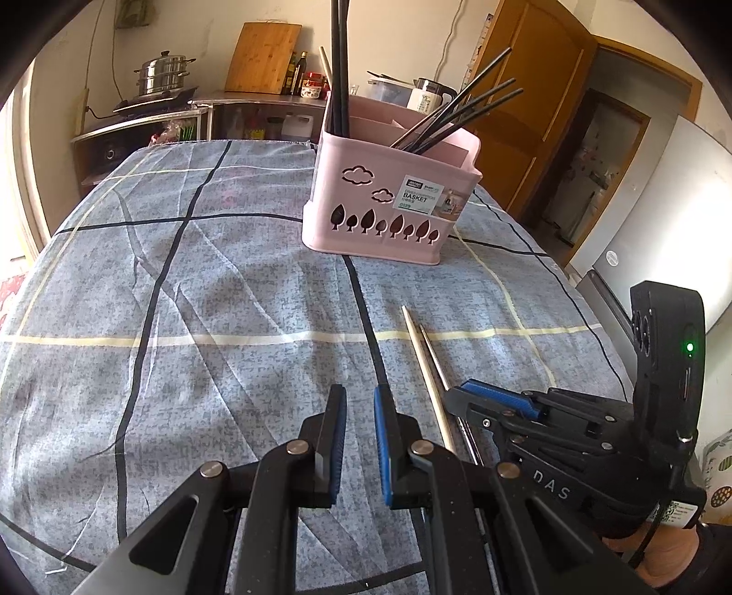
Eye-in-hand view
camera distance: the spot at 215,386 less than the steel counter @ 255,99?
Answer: Yes.
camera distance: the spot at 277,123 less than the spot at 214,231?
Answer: No.
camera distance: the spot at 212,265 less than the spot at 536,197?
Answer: Yes.
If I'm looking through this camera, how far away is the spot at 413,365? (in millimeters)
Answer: 196
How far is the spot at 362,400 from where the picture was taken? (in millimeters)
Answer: 171
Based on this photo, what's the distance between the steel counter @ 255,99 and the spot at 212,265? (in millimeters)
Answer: 1132
